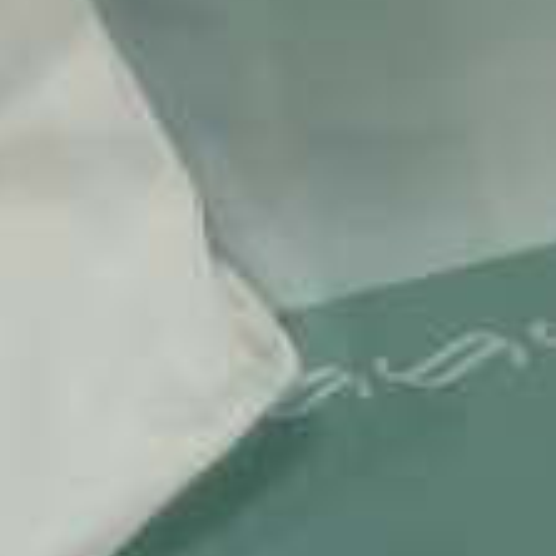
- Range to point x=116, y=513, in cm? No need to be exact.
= 30
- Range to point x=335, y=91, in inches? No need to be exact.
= 11
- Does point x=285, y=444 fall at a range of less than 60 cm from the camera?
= Yep.
